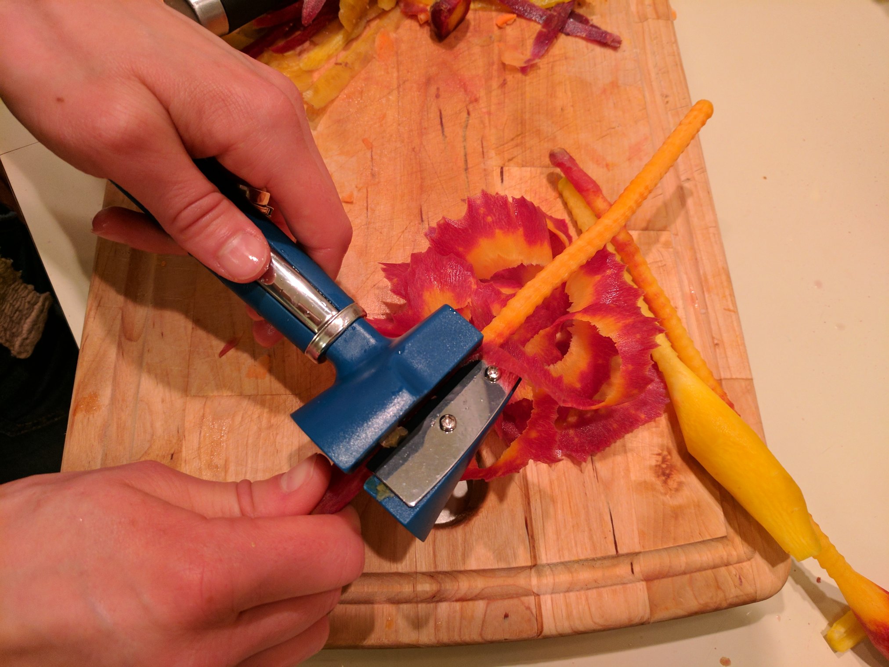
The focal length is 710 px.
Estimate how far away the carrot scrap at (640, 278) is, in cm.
28.1
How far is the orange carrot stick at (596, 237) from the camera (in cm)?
25.9
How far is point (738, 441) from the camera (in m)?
0.251
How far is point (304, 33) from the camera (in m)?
0.327
